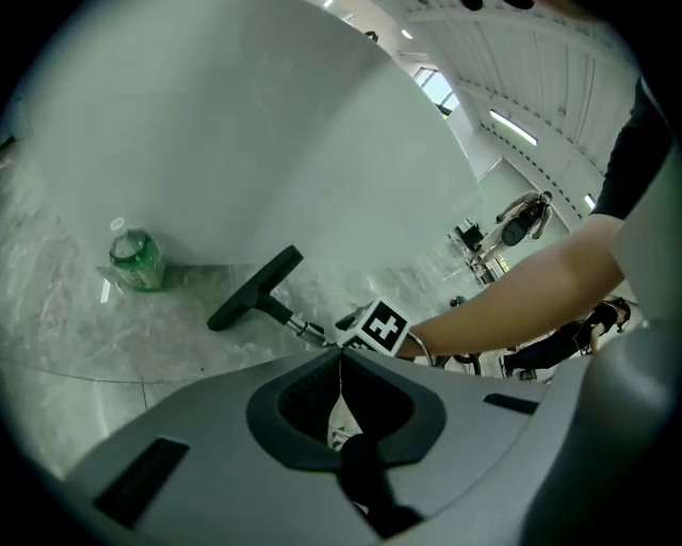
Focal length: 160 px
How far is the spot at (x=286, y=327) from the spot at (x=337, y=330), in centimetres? ~16.5 centimetres
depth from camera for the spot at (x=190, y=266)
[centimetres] ~34.4 centimetres
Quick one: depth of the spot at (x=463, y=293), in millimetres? ~1402 millimetres
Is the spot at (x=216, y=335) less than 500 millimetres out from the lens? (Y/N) Y
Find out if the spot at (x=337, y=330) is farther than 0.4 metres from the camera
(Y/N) Y
